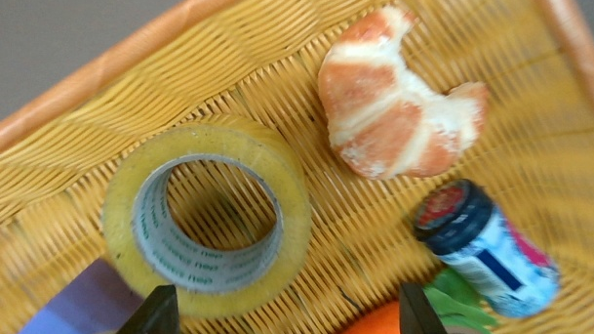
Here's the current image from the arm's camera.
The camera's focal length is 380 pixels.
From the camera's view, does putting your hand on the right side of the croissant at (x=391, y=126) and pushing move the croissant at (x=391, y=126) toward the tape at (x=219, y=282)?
Yes.
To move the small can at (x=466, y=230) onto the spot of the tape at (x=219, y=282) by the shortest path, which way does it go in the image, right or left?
Left.
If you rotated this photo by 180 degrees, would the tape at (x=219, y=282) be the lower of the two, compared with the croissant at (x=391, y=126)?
No.
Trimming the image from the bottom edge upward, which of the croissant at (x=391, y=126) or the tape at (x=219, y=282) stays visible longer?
The croissant.
